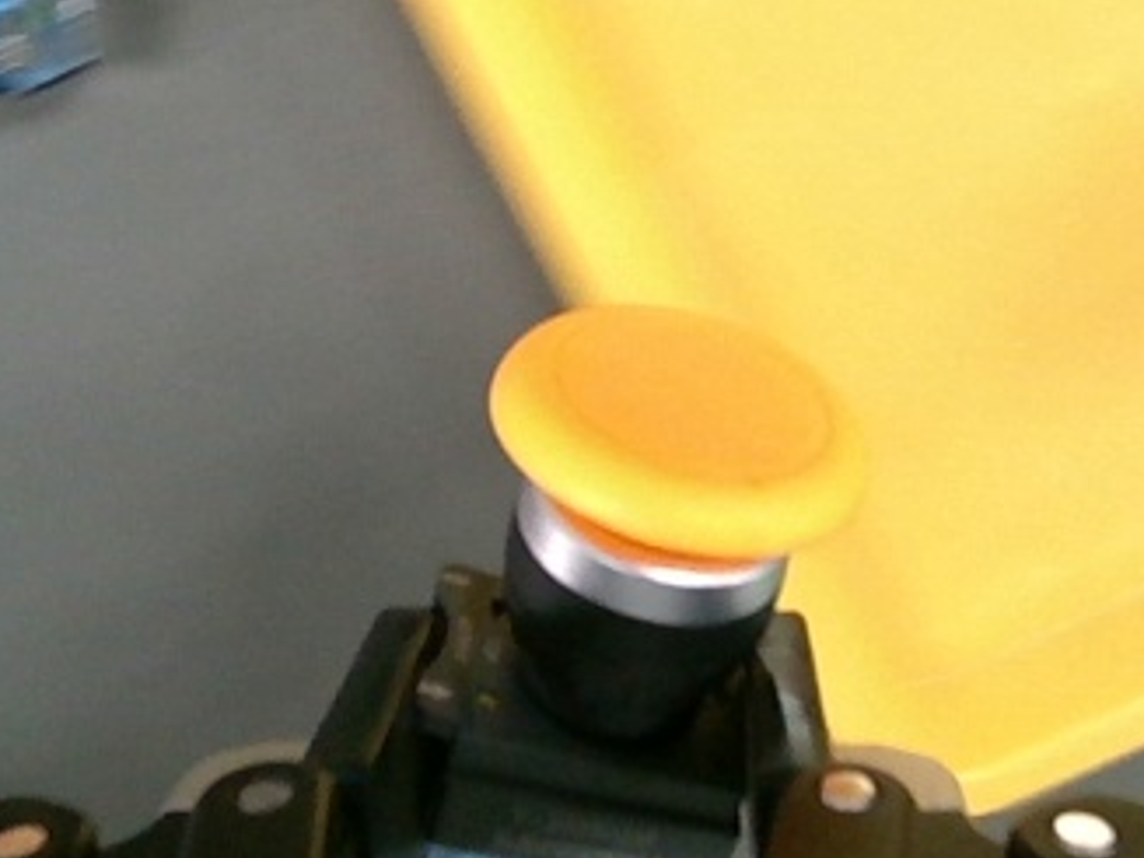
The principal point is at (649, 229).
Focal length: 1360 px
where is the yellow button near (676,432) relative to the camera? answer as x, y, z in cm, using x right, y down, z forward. (0.3, 2.0, 13.4)
